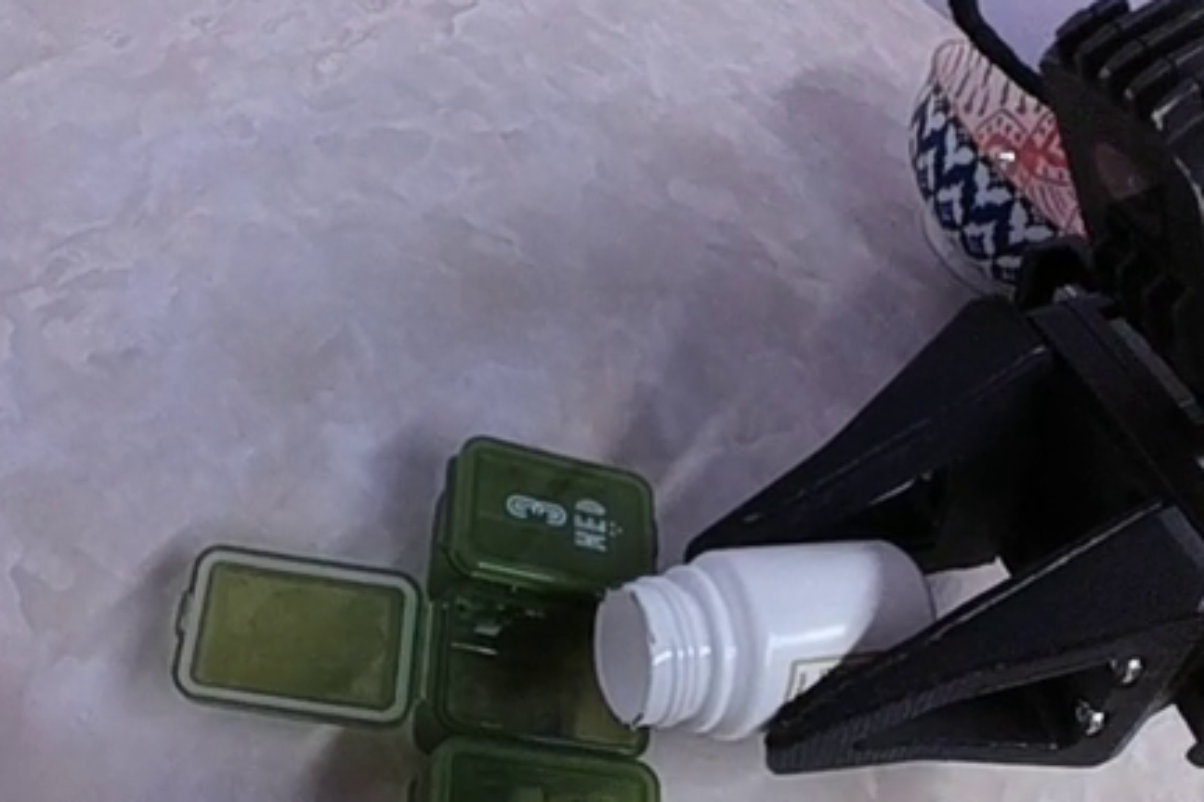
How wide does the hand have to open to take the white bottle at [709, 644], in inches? 1.0 inches
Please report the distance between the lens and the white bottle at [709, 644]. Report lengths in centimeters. 15.4 centimeters
